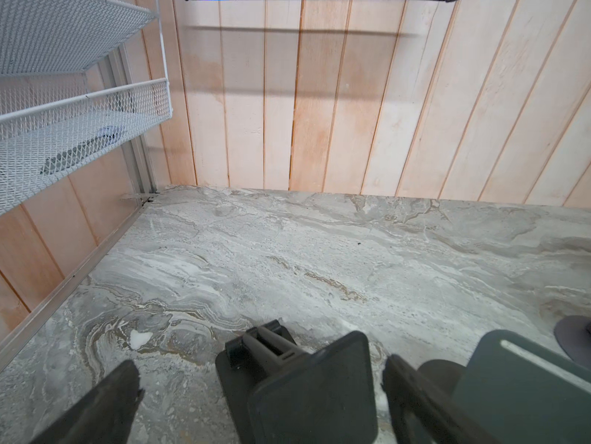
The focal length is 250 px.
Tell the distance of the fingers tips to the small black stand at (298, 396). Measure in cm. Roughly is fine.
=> Around 3 cm.
